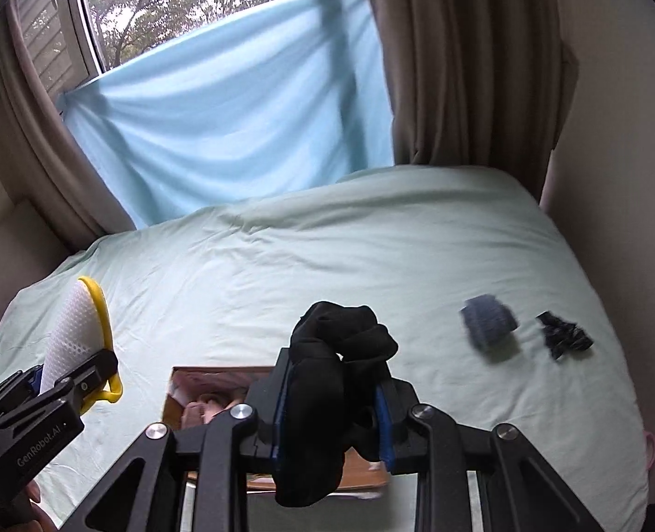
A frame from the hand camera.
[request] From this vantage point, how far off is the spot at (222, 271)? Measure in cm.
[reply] around 65.9 cm
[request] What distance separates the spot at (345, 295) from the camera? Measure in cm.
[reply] around 54.3 cm
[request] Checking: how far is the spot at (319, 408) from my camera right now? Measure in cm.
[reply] around 8.4 cm
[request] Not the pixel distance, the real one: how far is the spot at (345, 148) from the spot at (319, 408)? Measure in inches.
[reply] around 39.4 in
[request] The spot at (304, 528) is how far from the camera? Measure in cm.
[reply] around 27.1 cm
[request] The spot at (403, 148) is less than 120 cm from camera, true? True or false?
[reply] true
